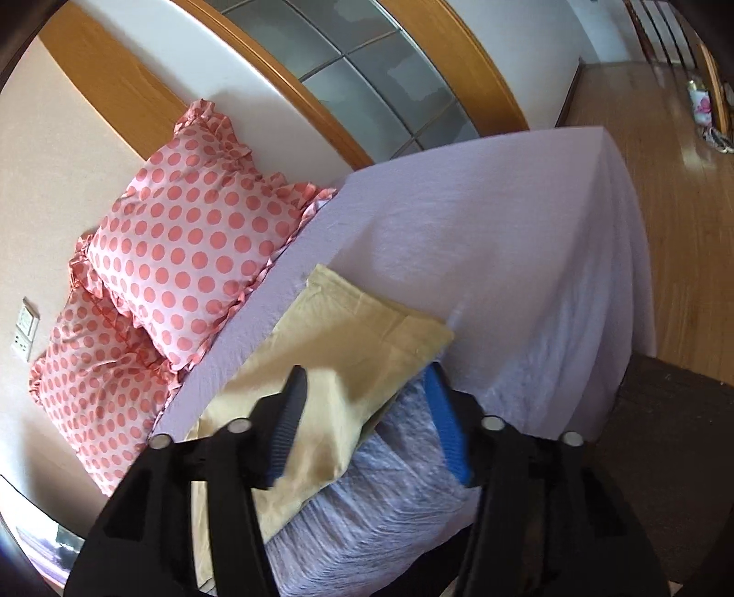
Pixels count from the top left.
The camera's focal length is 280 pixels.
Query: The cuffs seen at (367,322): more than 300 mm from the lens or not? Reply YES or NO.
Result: NO
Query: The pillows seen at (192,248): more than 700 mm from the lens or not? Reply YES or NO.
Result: NO
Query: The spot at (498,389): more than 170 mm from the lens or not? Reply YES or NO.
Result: NO
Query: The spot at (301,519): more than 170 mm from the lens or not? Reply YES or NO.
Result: NO
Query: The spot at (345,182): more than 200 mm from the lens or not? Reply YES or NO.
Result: YES
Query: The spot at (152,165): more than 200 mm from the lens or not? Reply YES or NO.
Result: YES
